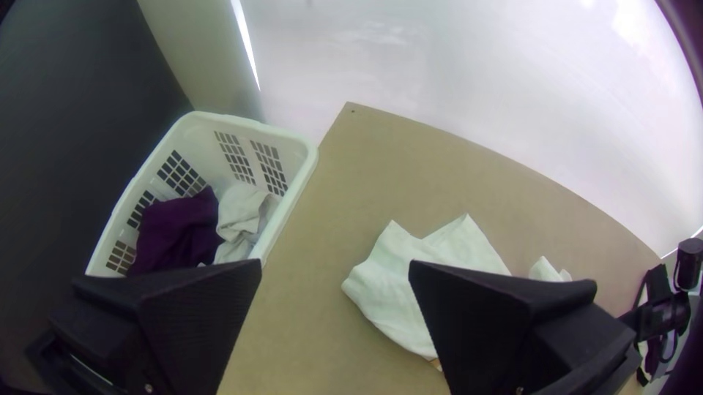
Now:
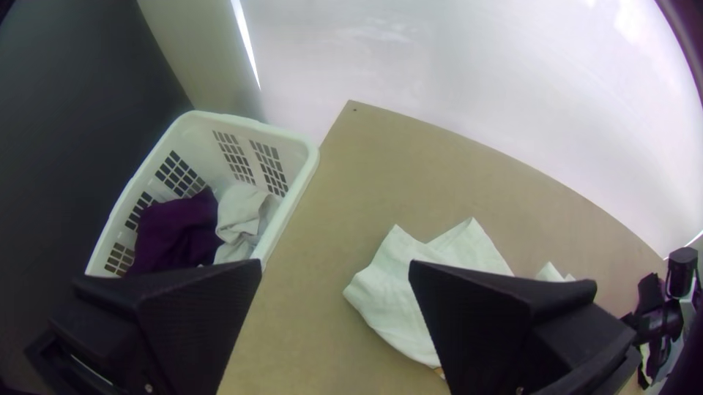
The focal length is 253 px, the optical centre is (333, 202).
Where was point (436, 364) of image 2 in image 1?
[433, 356]
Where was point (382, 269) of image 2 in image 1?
[379, 263]
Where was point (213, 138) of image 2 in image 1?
[214, 138]
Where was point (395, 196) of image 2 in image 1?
[391, 194]
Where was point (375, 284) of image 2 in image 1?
[372, 277]
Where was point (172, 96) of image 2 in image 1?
[173, 98]
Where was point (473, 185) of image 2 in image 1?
[467, 183]
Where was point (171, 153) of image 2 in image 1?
[173, 152]
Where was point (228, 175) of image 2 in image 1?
[228, 175]
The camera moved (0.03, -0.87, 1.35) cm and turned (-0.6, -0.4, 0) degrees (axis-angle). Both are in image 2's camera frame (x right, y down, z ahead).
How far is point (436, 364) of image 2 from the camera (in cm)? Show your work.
Match in image 1: (433, 356)
Lens distortion: too large to triangulate
Depth by eye ≈ 24.3 cm
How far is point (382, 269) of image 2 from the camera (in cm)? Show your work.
Match in image 1: (379, 263)
Lens distortion: small
With the camera's turn undone = (379, 263) rotated by (0.6, 0.4, 0) degrees = (381, 260)
Shift in y = 260 - 269 = -9 px, too small to triangulate
Depth by eye ≈ 31.5 cm
